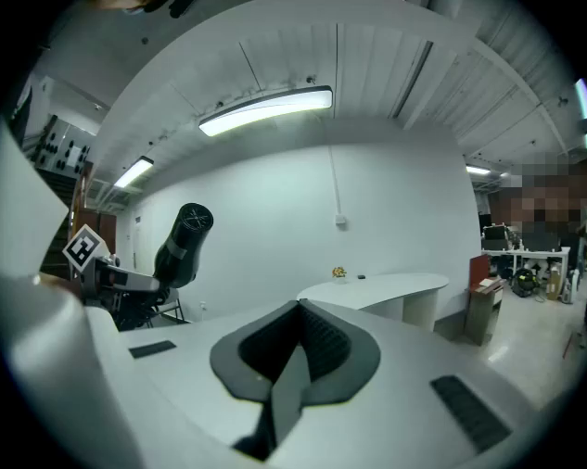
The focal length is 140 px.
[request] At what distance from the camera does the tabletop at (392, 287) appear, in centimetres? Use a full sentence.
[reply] Seen from the camera, the tabletop at (392, 287) lies at a depth of 79.2 cm.
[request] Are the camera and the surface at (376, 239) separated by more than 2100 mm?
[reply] no
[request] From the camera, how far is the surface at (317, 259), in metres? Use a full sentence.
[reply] Looking through the camera, the surface at (317, 259) is about 1.302 m away.
